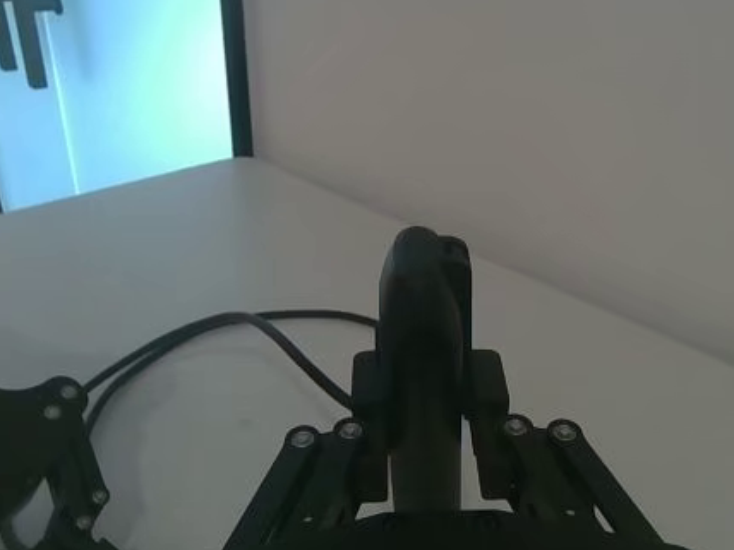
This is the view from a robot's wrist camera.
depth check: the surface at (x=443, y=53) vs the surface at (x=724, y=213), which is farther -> The surface at (x=443, y=53).
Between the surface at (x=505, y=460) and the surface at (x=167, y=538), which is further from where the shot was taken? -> The surface at (x=167, y=538).
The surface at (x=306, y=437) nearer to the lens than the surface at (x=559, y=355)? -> Yep.
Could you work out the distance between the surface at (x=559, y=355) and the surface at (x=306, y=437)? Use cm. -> 31.0 cm.
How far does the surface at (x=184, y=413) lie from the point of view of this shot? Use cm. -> 37.0 cm.
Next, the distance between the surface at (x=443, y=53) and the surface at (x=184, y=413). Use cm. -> 33.9 cm.
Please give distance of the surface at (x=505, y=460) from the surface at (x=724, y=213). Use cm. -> 33.2 cm.
